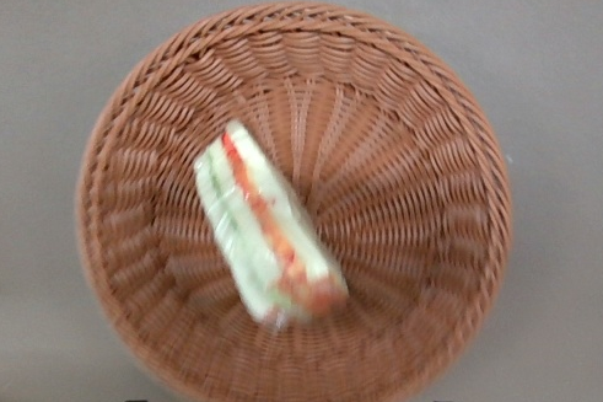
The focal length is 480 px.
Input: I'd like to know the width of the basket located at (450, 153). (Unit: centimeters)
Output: 28.8 centimeters
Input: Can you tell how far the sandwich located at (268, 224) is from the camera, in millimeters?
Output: 275 millimeters
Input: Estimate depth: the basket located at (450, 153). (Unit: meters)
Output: 0.327 meters
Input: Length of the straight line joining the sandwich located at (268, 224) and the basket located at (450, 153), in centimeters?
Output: 14.0 centimeters
